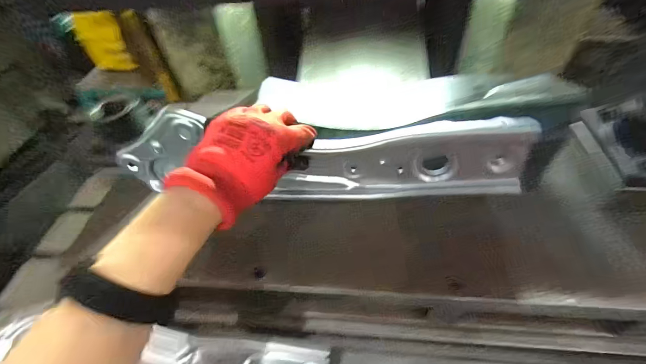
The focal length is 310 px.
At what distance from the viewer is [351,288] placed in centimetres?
41.7

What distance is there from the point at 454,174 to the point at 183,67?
812 millimetres

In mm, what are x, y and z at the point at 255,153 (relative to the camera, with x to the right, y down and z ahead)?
(-54, -23, 244)

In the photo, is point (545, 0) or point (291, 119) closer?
point (291, 119)

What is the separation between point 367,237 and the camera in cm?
42.6

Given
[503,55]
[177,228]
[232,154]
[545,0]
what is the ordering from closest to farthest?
[177,228] → [232,154] → [545,0] → [503,55]

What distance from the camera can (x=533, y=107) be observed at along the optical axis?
1.162 ft

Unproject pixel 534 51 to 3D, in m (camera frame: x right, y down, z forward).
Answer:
(0.502, -0.310, 0.727)

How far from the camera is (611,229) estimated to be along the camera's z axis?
1.324 feet

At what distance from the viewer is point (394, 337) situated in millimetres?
450

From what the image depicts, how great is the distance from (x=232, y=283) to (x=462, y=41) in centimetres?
99.7

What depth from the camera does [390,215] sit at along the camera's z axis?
1.377 feet

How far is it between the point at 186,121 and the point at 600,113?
53.5 centimetres

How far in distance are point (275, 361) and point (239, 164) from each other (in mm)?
265

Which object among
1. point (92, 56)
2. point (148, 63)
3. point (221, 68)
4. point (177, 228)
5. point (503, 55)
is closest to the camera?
point (177, 228)

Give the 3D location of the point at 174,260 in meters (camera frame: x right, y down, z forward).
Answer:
(-0.104, 0.055, 0.214)

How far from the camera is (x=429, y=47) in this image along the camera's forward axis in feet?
3.494

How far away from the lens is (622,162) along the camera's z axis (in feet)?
1.272

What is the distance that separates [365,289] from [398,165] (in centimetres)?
18.9

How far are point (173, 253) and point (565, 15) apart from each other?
34.16 inches

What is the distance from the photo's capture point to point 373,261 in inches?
16.50

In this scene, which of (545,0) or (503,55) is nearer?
(545,0)

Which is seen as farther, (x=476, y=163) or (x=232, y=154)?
(x=476, y=163)
